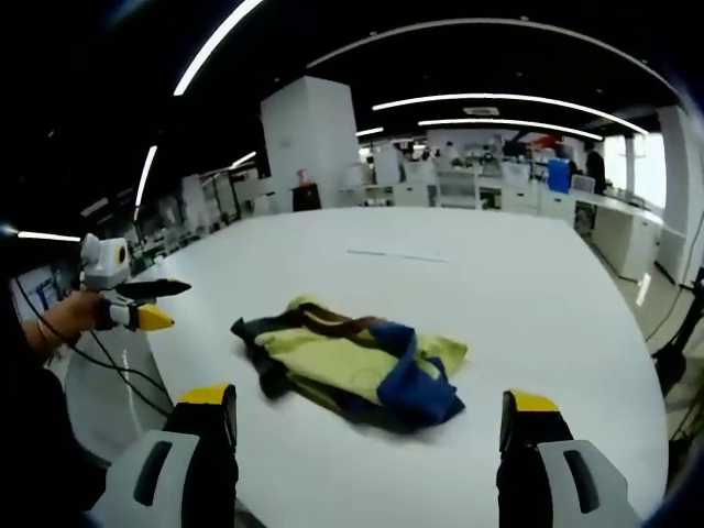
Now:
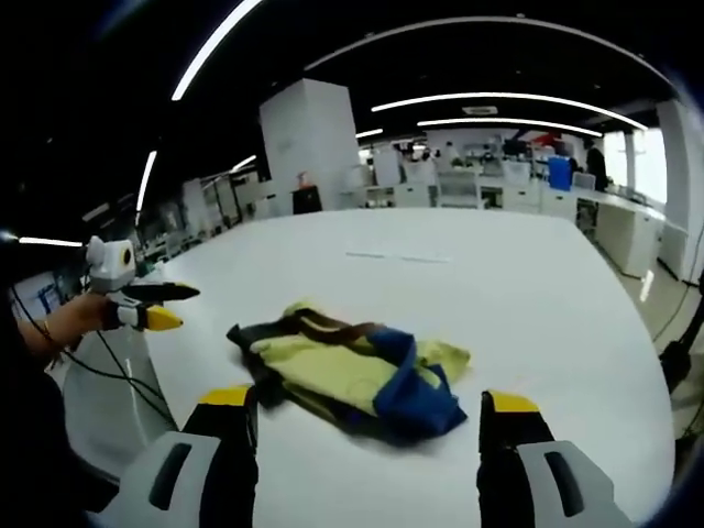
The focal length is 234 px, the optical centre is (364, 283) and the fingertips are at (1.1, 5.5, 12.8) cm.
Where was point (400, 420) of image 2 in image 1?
[402, 409]
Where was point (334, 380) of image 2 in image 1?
[338, 370]
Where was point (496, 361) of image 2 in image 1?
[492, 355]
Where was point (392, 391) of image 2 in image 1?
[394, 381]
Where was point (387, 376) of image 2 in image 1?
[389, 367]
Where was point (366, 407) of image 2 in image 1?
[371, 396]
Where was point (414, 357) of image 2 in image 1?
[414, 349]
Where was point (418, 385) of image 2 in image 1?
[418, 376]
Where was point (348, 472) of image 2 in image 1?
[351, 459]
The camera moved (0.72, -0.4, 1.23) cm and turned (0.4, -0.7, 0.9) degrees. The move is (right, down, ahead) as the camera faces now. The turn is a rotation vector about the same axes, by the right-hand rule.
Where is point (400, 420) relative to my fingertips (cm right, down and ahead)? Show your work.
In image 1: (402, 409)
Lens distortion: too large to triangulate
Depth ≈ 17.3 cm
Right of the camera ≈ 3.1 cm
Down from the camera ≈ 11.7 cm
From the fingertips = (right, down, depth) − fingertips = (3.1, 11.7, 17.3) − (1.1, 5.5, 12.8) = (2.0, 6.2, 4.5) cm
Is that point where the fingertips would close? no
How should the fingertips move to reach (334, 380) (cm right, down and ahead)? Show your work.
In image 1: (338, 370)
Lens distortion: small
Without the rotation = (338, 370) rotated by (-0.4, 0.7, -0.9) degrees = (342, 372)
Shift in x = 342 − 334 = 8 px, too small to triangulate
Depth ≈ 22.8 cm
Right of the camera ≈ -3.1 cm
Down from the camera ≈ 10.1 cm
From the fingertips = (right, down, depth) − fingertips = (-3.1, 10.1, 22.8) − (1.1, 5.5, 12.8) = (-4.2, 4.6, 10.0) cm
Is that point where the fingertips would close? no
